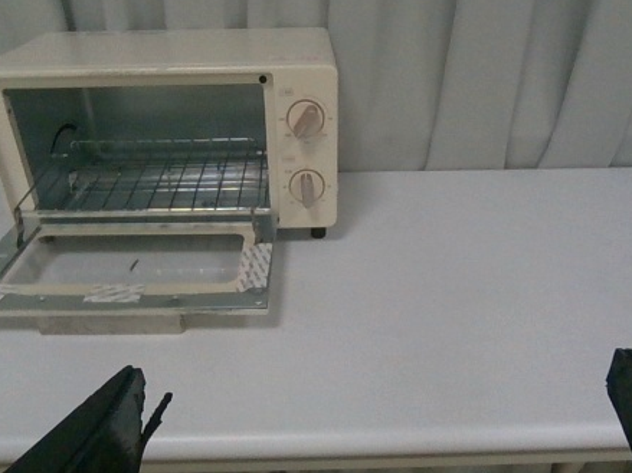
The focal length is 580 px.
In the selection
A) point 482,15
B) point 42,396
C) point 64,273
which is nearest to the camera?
point 42,396

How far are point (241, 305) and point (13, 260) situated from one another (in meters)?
0.24

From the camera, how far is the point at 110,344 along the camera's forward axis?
0.51 meters

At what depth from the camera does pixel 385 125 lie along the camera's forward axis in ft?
2.52

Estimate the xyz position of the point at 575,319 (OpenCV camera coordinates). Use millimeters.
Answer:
(244, 79, 541)

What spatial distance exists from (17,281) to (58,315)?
0.278 feet

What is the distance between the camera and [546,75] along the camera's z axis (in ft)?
2.46

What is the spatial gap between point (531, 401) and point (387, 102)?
0.43 meters

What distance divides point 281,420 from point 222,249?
0.24 m

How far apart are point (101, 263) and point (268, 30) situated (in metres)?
0.34

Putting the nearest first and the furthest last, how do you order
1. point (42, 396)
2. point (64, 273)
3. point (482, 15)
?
1. point (42, 396)
2. point (64, 273)
3. point (482, 15)

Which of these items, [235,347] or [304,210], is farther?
[304,210]

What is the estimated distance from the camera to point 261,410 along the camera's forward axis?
1.455ft

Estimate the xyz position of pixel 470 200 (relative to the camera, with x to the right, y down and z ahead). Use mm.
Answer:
(208, -48, 779)

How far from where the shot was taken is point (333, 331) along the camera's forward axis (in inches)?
20.75

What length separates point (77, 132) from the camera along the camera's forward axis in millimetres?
728

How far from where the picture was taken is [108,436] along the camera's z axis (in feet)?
0.27

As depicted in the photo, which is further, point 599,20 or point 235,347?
point 599,20

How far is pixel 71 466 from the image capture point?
74 mm

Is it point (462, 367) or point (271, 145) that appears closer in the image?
point (462, 367)

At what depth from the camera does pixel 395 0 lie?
0.69m

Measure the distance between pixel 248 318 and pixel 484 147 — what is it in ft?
1.39

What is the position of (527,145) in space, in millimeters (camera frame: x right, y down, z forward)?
(293, -125, 798)
